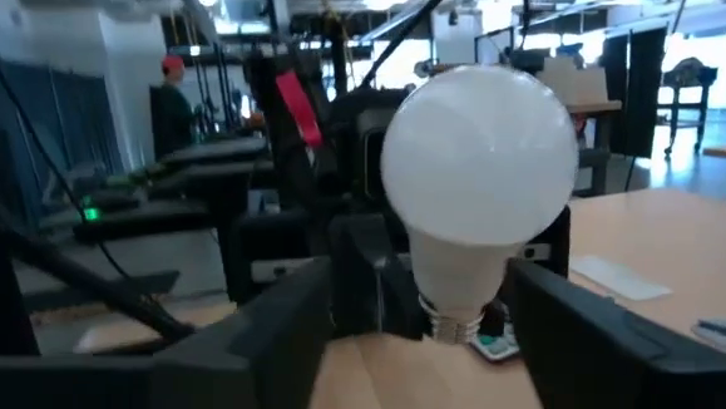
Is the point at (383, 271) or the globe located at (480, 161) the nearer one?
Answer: The globe located at (480, 161)
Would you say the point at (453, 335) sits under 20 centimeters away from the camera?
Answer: Yes
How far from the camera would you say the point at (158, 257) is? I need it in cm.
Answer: 329.1 centimeters
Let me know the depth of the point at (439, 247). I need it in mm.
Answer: 120 millimeters
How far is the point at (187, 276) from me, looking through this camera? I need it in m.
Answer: 2.866 meters
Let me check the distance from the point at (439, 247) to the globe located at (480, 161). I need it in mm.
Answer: 28 millimeters
